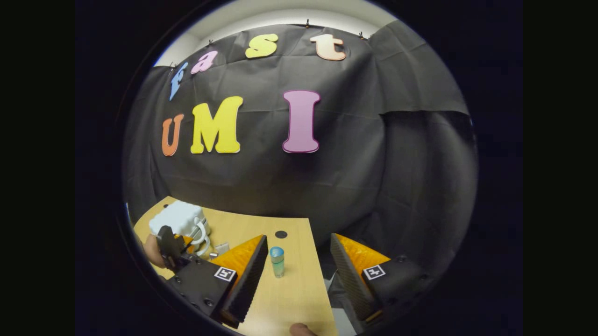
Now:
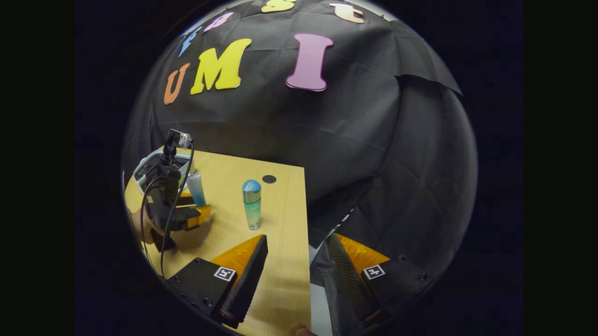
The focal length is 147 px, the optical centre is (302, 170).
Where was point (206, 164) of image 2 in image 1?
[220, 223]
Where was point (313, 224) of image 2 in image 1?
[325, 262]
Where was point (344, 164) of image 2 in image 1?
[344, 209]
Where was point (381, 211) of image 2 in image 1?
[384, 242]
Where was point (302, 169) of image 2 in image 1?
[306, 219]
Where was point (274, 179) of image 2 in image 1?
[285, 234]
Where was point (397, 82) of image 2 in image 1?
[382, 120]
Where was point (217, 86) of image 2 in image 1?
[218, 149]
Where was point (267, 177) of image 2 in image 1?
[279, 232]
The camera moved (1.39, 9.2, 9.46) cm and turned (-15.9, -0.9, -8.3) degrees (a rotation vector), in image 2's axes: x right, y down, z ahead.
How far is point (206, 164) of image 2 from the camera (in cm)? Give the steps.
Match in image 1: (220, 223)
Lens distortion: too large to triangulate
Depth by eye ~ 57.7 cm
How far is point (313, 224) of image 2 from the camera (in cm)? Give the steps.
Match in image 1: (325, 262)
Lens distortion: too large to triangulate
Depth by eye ~ 98.9 cm
